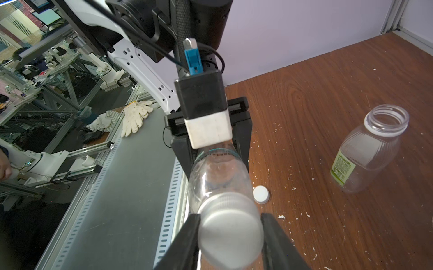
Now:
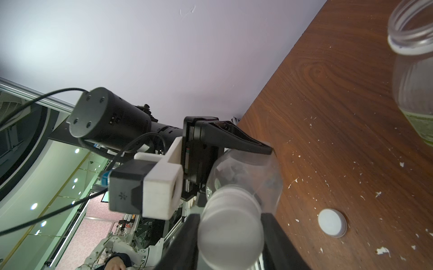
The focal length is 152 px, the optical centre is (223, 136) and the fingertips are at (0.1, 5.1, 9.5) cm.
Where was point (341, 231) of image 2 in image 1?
[264, 201]
